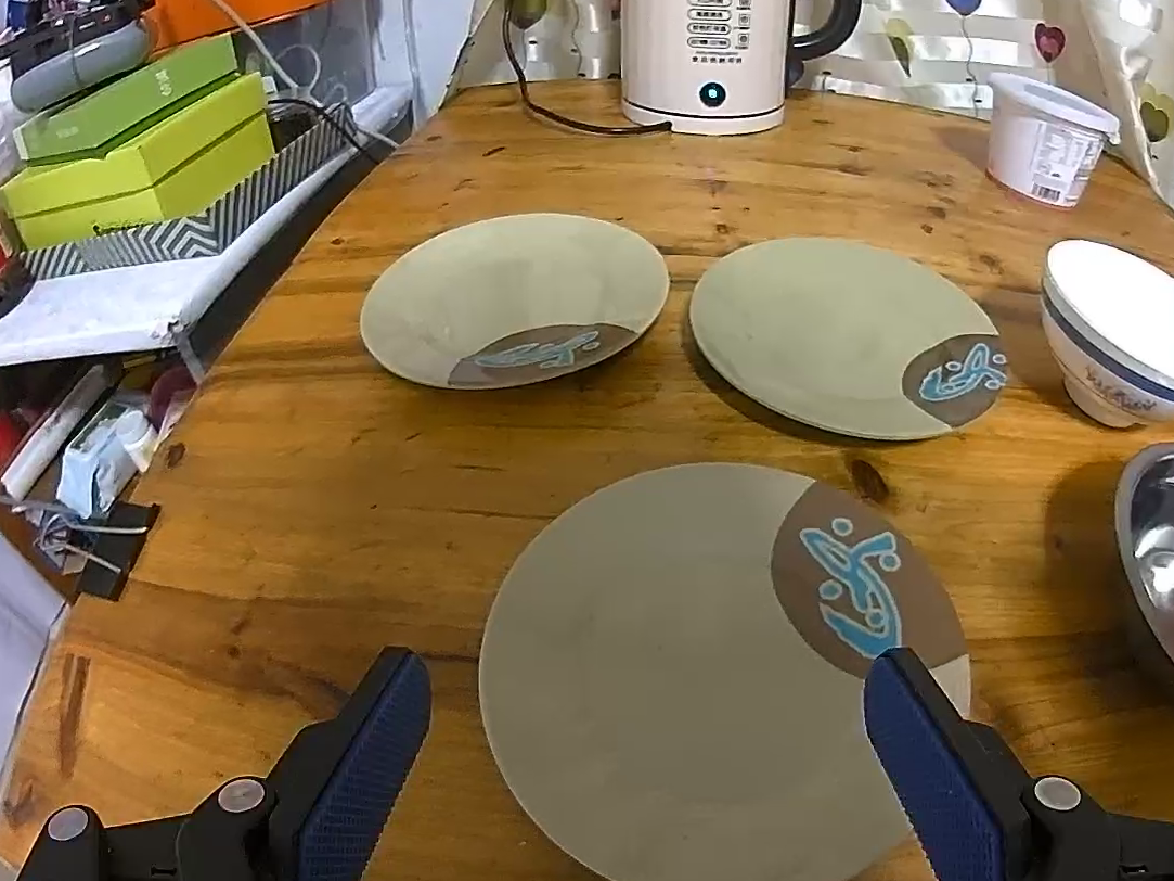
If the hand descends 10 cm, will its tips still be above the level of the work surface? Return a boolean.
false
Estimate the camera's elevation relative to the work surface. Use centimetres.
roughly 19 cm
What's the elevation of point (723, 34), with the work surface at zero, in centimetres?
roughly 9 cm
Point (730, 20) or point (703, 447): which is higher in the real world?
point (730, 20)
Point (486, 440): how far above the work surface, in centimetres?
roughly 0 cm
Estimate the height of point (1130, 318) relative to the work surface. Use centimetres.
roughly 4 cm
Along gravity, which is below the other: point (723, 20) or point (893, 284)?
point (893, 284)
